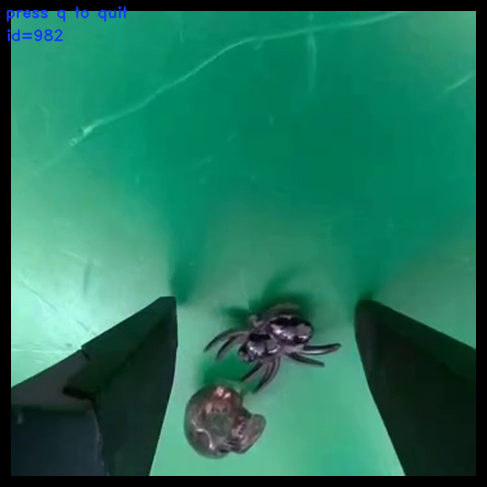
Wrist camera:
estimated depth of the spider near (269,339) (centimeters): 10.5
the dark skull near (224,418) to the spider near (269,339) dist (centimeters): 2.4
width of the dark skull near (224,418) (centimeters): 2.0
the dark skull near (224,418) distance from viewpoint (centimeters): 10.8
